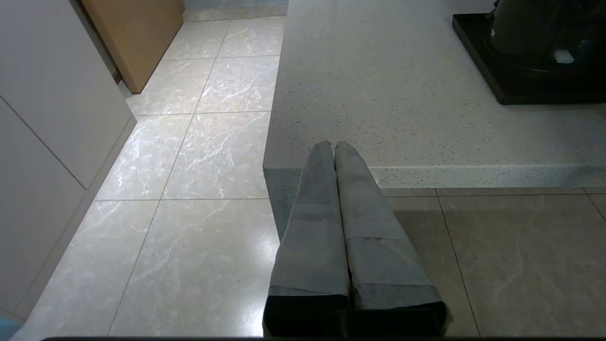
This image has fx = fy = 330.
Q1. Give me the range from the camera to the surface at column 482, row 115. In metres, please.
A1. 0.435 metres

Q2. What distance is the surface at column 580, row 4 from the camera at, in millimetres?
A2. 390 millimetres

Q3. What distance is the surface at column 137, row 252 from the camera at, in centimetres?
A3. 132.0 centimetres

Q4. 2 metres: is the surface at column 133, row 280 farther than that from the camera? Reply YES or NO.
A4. NO

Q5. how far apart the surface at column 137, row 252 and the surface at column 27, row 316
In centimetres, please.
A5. 40.5 centimetres

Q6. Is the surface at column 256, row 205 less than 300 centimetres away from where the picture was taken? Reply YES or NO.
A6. YES

